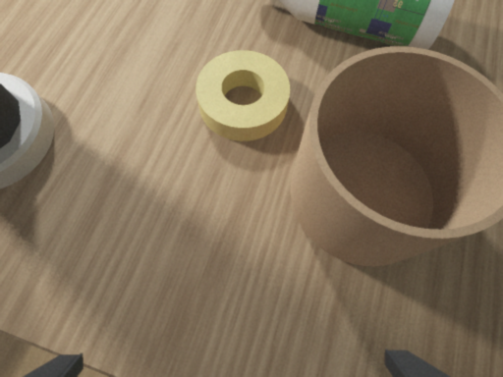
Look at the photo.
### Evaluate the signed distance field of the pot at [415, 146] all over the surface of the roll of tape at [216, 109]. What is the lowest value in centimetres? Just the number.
3

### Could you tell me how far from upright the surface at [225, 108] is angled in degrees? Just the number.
90

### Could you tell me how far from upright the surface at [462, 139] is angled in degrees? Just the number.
1

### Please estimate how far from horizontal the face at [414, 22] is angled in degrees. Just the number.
67

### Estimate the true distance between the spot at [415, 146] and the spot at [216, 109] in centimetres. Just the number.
14

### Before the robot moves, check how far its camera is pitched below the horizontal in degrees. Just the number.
68

